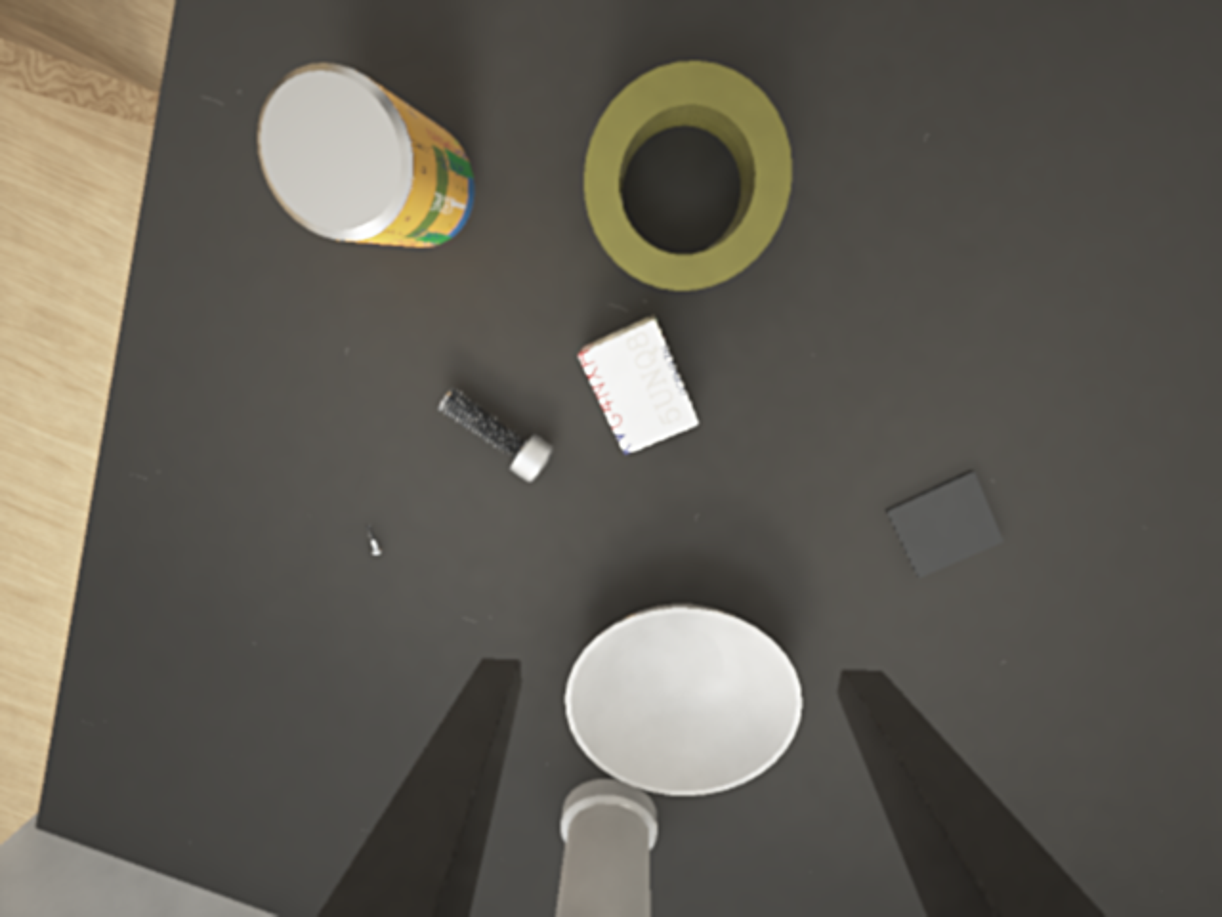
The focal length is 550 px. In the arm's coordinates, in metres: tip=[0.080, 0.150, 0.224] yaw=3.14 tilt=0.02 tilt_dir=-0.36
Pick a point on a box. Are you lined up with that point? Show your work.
Box: at (638, 384)
Going straight down, the gripper lands at: (652, 379)
Gap right in the picture ≈ -0.009 m
Gap up in the picture ≈ -0.004 m
Picture right, in the arm's axes = (cos(yaw), sin(yaw)) = (cos(3.14), sin(3.14)) = (-1.000, 0.002)
Picture up, in the arm's axes = (-sin(yaw), cos(yaw)) = (-0.002, -1.000)
Move = gap right × picture right + gap up × picture up = -0.009 × (-1.000, 0.002) + (-0.004) × (-0.002, -1.000) = (0.009, 0.004) m
Target = tip + move = (0.080, 0.150) + (0.009, 0.004) = (0.089, 0.154) m
Distance to move = √(0.009² + 0.004²) = 0.010 m
Lined up (within 0.02 m)? 0.010 < 0.02, so yes
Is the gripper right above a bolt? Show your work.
Bolt: at (497, 434)
Going straight down, the gripper lands at: (652, 379)
Gap right in the picture ≈ -0.108 m
Gap up in the picture ≈ -0.044 m
Picture right, in the arm's axes = (cos(yaw), sin(yaw)) = (cos(3.14), sin(3.14)) = (-1.000, 0.002)
Picture up, in the arm's axes = (-sin(yaw), cos(yaw)) = (-0.002, -1.000)
Move = gap right × picture right + gap up × picture up = -0.108 × (-1.000, 0.002) + (-0.044) × (-0.002, -1.000) = (0.108, 0.044) m
Target = tip + move = (0.080, 0.150) + (0.108, 0.044) = (0.188, 0.194) m
Distance to move = √(0.108² + 0.044²) = 0.117 m
Lined up (within 0.02 m)? 0.117 ≥ 0.02, so no
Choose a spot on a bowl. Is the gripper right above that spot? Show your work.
Bowl: at (682, 700)
Going straight down, the gripper lands at: (652, 379)
Gap right in the picture ≈ 0.036 m
Gap up in the picture ≈ -0.287 m
Picture right, in the arm's axes = (cos(yaw), sin(yaw)) = (cos(3.14), sin(3.14)) = (-1.000, 0.002)
Picture up, in the arm's axes = (-sin(yaw), cos(yaw)) = (-0.002, -1.000)
Move = gap right × picture right + gap up × picture up = 0.036 × (-1.000, 0.002) + (-0.287) × (-0.002, -1.000) = (-0.035, 0.287) m
Target = tip + move = (0.080, 0.150) + (-0.035, 0.287) = (0.045, 0.437) m
Distance to move = √((-0.035)² + 0.287²) = 0.289 m
Lined up (within 0.02 m)? 0.289 ≥ 0.02, so no
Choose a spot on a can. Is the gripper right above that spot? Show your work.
Can: at (361, 161)
Going straight down, the gripper lands at: (652, 379)
Gap right in the picture ≈ -0.140 m
Gap up in the picture ≈ 0.115 m
Picture right, in the arm's axes = (cos(yaw), sin(yaw)) = (cos(3.14), sin(3.14)) = (-1.000, 0.002)
Picture up, in the arm's axes = (-sin(yaw), cos(yaw)) = (-0.002, -1.000)
Move = gap right × picture right + gap up × picture up = -0.140 × (-1.000, 0.002) + 0.115 × (-0.002, -1.000) = (0.140, -0.115) m
Target = tip + move = (0.080, 0.150) + (0.140, -0.115) = (0.220, 0.035) m
Distance to move = √(0.140² + (-0.115)²) = 0.181 m
Lined up (within 0.02 m)? 0.181 ≥ 0.02, so no
